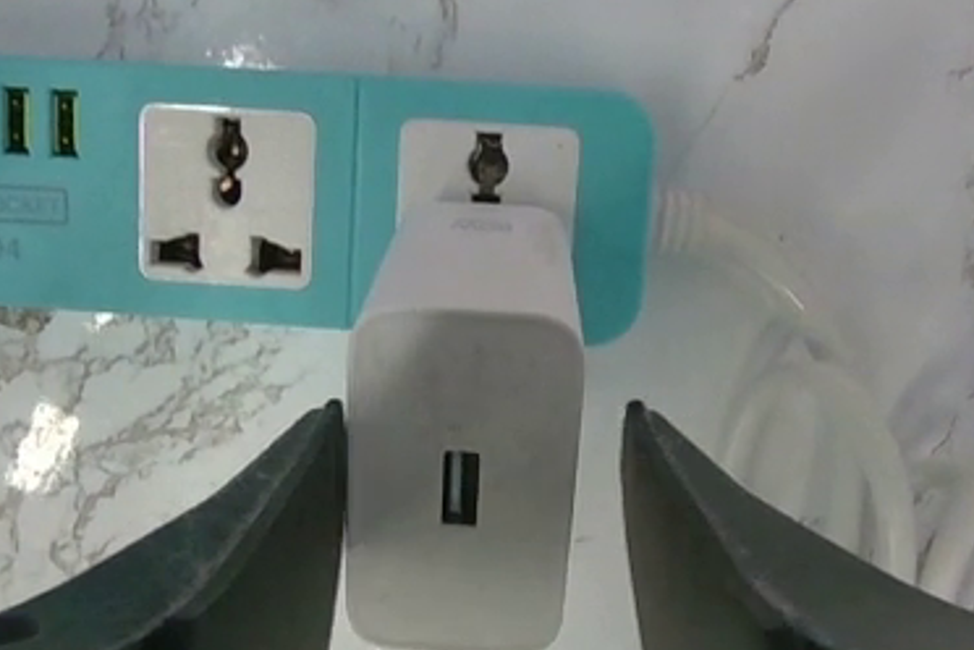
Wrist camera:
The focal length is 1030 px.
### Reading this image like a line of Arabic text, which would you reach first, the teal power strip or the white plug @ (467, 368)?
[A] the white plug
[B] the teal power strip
[A]

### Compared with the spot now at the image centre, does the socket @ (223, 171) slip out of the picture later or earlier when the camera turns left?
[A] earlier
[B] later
[B]

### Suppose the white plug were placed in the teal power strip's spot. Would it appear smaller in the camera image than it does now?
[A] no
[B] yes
[B]

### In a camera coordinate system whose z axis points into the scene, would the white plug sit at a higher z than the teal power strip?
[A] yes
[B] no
[B]

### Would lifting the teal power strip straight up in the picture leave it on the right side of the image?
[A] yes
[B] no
[B]

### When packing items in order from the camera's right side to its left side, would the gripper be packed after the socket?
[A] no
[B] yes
[A]

